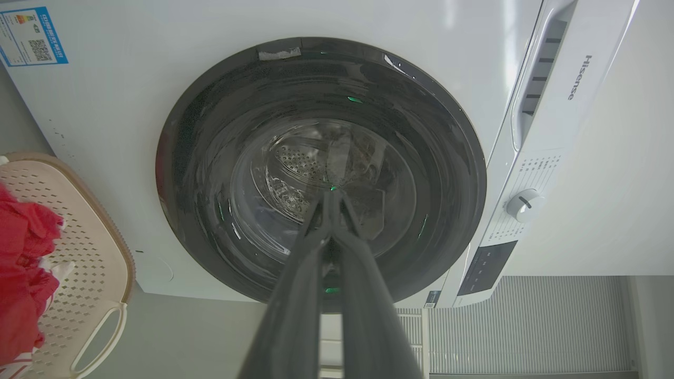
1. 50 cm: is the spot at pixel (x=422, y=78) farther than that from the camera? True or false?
false
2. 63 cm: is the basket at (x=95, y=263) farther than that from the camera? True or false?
false
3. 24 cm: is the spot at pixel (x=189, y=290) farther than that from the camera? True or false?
true
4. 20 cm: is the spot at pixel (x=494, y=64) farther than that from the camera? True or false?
true
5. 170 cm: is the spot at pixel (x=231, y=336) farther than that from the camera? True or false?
false
